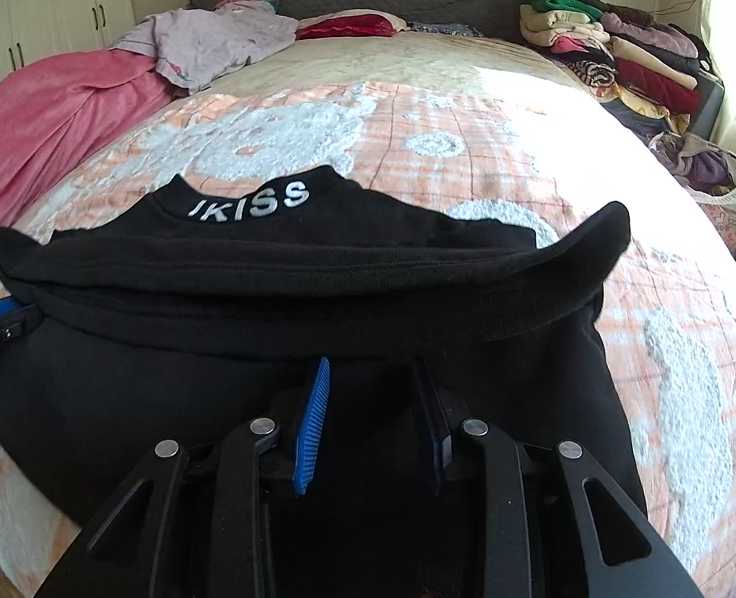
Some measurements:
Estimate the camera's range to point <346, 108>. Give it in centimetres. 36.7
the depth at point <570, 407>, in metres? 0.113
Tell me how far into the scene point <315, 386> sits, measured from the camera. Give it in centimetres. 10.0
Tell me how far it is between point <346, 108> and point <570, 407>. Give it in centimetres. 40.6
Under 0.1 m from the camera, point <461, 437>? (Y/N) Y
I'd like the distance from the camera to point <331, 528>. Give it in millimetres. 94
